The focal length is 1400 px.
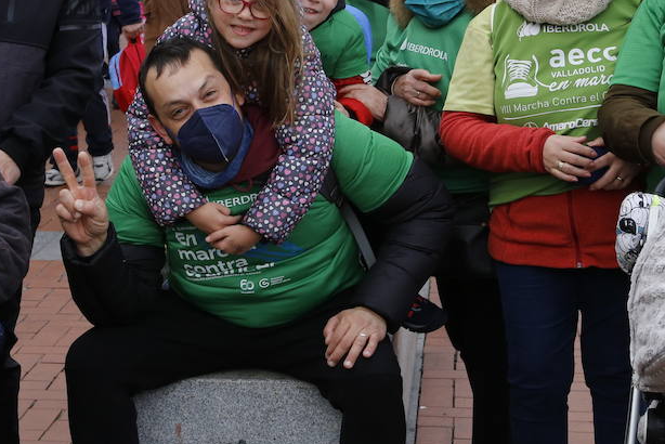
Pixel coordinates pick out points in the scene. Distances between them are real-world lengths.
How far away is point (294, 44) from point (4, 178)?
0.88 m

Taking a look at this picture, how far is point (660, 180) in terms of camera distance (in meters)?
3.44

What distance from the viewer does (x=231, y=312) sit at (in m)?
3.77

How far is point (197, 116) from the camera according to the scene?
354 centimetres

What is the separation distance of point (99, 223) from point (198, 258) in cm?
37

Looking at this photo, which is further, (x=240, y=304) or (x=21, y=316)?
(x=21, y=316)

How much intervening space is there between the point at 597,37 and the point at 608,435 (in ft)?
3.53

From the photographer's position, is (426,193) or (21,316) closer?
(426,193)

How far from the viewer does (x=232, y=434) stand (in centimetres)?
384

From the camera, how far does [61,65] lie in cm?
414

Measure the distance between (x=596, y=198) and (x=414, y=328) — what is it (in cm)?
64

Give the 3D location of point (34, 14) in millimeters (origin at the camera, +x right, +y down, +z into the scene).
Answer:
(-873, -606, 4034)

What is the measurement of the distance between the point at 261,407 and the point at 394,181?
706mm

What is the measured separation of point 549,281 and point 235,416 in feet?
3.02

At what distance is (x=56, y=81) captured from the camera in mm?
4085

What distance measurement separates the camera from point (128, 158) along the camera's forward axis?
3847mm

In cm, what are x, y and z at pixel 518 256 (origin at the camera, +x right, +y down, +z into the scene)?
(50, 9, 379)

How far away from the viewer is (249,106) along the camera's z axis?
3714 mm

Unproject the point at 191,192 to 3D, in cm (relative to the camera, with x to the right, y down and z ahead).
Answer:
(-36, -8, 359)

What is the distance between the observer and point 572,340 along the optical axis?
3893 millimetres

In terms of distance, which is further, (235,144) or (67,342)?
(67,342)
